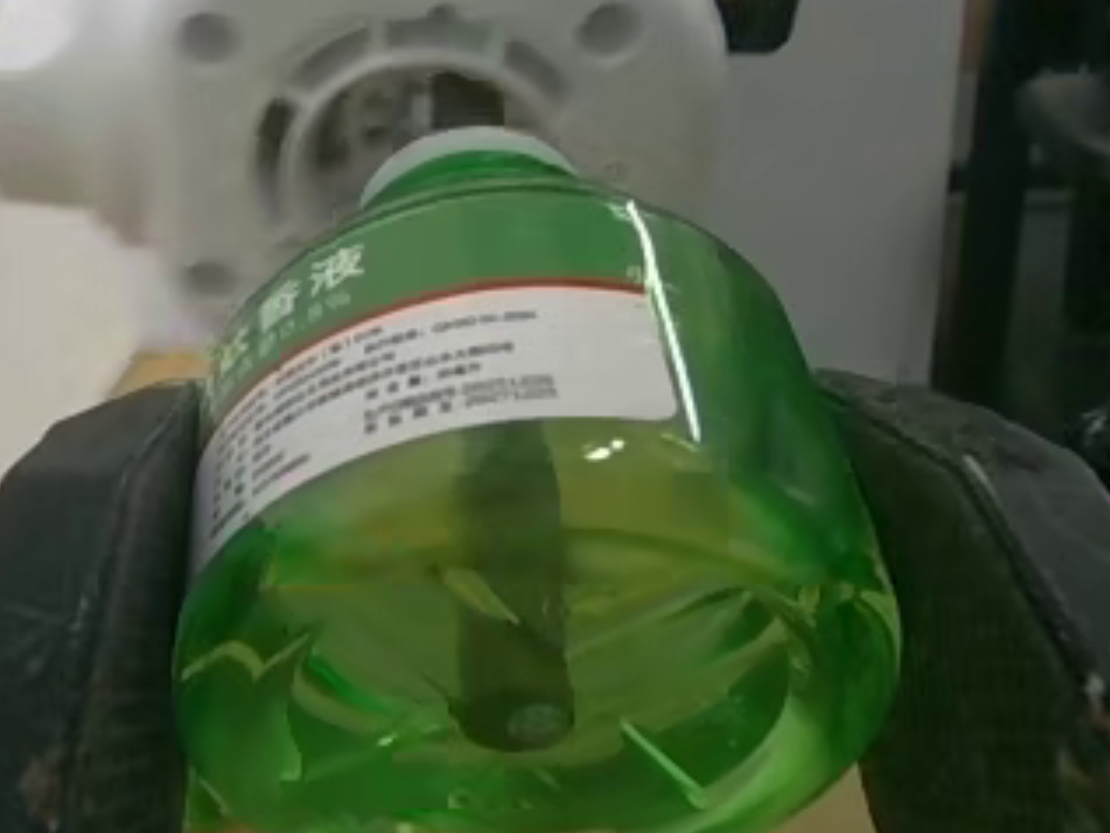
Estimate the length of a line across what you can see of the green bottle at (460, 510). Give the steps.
Actual size ≈ 3.8 cm
Edges: (200, 480), (878, 559)
Apparent size = sqrt((878 - 200)^2 + (559 - 480)^2) = 683 px
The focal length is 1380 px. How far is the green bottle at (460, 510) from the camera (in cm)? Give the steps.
Distance from the camera = focal length * actual size / apparent size = 1380 * 3.8 / 683 = 7.7 cm
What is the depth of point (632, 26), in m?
0.122
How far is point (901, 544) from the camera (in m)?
0.079
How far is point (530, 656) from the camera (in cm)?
7.7
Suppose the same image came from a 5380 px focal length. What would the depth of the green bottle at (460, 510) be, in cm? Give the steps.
Distance from the camera = focal length * actual size / apparent size = 5380 * 3.8 / 683 = 29.9 cm
